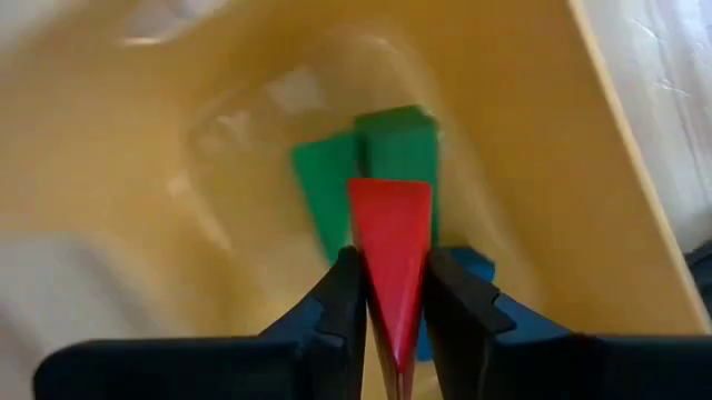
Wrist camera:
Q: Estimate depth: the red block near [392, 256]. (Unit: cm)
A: Maybe 8.9 centimetres.
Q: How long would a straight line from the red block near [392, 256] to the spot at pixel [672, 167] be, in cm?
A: About 19.9 centimetres, straight-line.
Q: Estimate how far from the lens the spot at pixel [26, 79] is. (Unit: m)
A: The depth is 0.151 metres.
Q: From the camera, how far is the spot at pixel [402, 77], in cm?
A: 17.0 centimetres, roughly.
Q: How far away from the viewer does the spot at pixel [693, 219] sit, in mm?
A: It's roughly 206 millimetres from the lens.
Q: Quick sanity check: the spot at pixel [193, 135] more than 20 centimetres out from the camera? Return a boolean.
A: False
